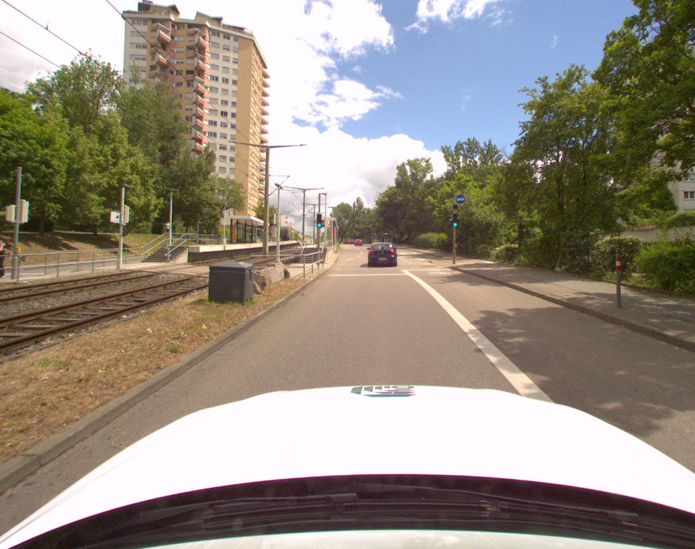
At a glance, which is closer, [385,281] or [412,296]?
[412,296]

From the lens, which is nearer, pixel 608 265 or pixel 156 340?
pixel 156 340

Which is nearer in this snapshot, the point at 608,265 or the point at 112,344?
the point at 112,344

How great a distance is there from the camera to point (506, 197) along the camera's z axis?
17.2m

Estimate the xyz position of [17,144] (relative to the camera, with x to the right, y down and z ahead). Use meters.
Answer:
(-18.91, -7.50, 23.50)

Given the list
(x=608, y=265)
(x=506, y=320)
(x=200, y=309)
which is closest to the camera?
(x=506, y=320)

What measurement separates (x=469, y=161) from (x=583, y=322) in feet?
230

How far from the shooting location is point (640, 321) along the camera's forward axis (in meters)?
6.22

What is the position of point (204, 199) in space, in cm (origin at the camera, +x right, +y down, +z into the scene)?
(-1868, -996, 5274)

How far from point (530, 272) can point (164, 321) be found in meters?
13.7

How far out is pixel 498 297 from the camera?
9.91m

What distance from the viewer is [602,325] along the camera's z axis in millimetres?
6515

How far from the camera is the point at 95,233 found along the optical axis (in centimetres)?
3482

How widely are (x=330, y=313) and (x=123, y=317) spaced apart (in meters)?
3.94

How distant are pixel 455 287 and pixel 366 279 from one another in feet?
13.5

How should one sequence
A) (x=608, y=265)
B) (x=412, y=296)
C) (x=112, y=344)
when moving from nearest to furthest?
(x=112, y=344)
(x=412, y=296)
(x=608, y=265)

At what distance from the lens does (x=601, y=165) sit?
7.60 m

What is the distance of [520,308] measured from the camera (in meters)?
8.28

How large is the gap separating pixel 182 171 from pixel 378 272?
4904 centimetres

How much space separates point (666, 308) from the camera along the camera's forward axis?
23.4 feet

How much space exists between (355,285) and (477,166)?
6556 cm

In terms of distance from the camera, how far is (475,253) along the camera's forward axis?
29.6 metres

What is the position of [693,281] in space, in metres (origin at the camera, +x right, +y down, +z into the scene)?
(8.03, 0.18, 8.45)
